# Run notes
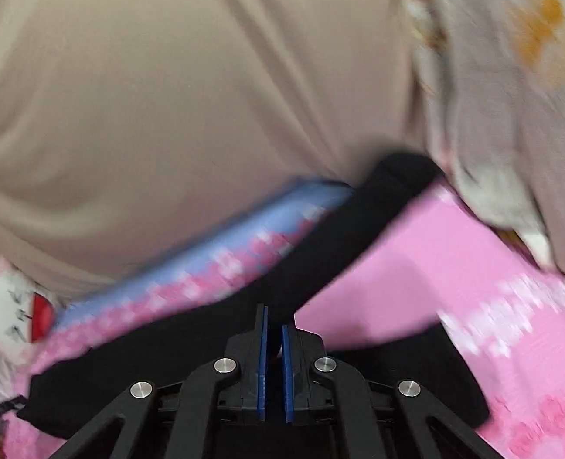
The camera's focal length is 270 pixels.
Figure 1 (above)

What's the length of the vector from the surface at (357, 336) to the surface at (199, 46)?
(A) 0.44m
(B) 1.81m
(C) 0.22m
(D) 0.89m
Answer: (A) 0.44m
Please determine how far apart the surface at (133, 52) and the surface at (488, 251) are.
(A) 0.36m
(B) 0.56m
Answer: (B) 0.56m
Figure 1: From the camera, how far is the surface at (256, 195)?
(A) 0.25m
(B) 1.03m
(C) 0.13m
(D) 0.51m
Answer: (D) 0.51m
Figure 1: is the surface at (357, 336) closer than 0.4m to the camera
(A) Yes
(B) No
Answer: (A) Yes
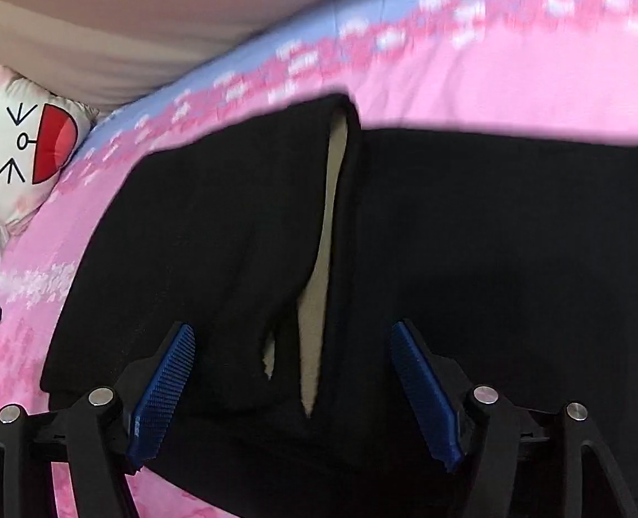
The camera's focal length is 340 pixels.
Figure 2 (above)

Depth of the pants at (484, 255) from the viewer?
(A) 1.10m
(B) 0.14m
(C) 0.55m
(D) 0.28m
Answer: (B) 0.14m
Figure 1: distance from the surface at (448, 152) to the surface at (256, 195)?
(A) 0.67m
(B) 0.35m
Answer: (B) 0.35m
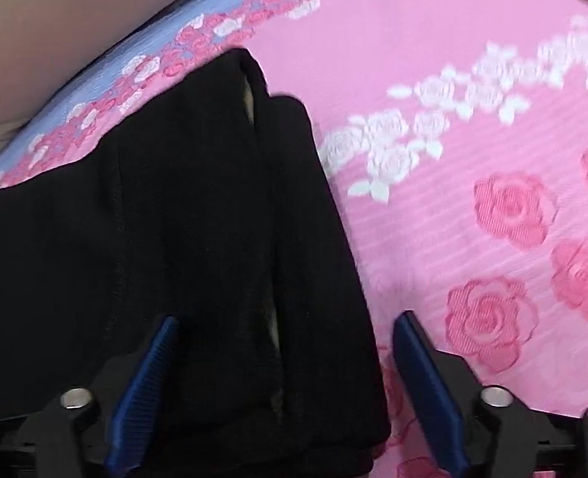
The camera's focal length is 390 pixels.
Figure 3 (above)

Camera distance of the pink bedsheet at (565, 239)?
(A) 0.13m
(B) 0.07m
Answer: (A) 0.13m
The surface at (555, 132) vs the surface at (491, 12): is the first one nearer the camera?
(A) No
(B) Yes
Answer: (B) Yes
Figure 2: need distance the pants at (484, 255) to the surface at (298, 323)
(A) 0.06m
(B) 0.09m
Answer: (B) 0.09m
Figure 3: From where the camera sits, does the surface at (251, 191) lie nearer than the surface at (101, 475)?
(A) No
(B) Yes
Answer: (A) No
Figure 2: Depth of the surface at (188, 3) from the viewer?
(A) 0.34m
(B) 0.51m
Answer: (A) 0.34m
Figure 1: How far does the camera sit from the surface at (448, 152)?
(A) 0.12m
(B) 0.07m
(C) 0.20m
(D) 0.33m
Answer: (D) 0.33m
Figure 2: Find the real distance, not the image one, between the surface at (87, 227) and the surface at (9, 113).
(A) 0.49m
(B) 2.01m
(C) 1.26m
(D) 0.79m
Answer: (A) 0.49m
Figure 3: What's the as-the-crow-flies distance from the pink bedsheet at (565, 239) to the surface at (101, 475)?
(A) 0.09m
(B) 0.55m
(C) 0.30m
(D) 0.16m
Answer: (D) 0.16m
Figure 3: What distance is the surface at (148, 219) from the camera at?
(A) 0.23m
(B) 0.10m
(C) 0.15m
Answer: (C) 0.15m
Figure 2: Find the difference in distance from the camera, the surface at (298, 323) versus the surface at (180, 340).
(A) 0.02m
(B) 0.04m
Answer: (B) 0.04m
